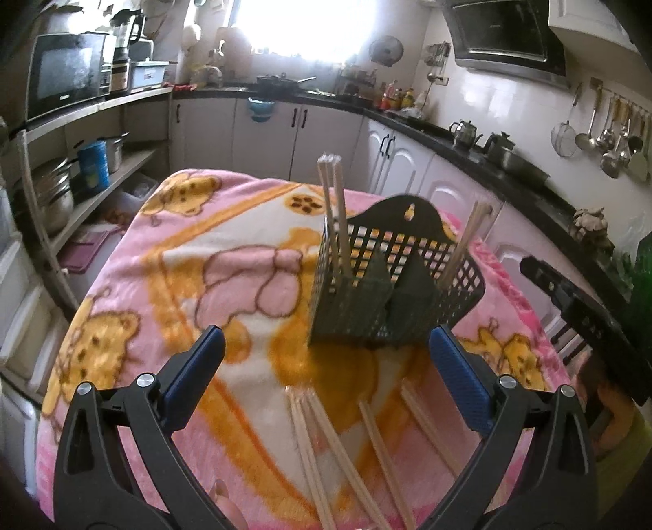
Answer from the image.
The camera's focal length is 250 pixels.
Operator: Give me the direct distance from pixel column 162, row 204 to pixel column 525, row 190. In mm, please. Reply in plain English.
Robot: Between pixel column 162, row 204 and pixel column 525, row 190, the distance is 962 millimetres.
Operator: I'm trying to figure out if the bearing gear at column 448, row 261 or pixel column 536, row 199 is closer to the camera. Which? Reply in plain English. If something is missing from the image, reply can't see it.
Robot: can't see it
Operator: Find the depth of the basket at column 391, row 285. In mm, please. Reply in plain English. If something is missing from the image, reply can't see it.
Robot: The range from the camera to the basket at column 391, row 285 is 220 millimetres.
